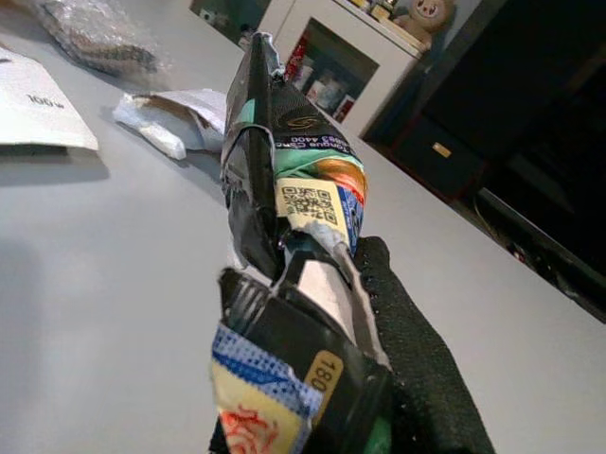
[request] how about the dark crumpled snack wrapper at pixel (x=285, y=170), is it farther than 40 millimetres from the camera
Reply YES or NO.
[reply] YES
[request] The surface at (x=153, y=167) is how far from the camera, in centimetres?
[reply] The depth is 29.3 centimetres.
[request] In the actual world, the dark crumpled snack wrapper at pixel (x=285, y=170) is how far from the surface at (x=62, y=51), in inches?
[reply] Just about 15.0 inches.
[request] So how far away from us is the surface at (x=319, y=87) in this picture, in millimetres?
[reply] About 1123 millimetres.
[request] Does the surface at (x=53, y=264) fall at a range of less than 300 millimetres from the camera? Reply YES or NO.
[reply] YES
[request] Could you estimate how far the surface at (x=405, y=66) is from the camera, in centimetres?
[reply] Around 97.0 centimetres.
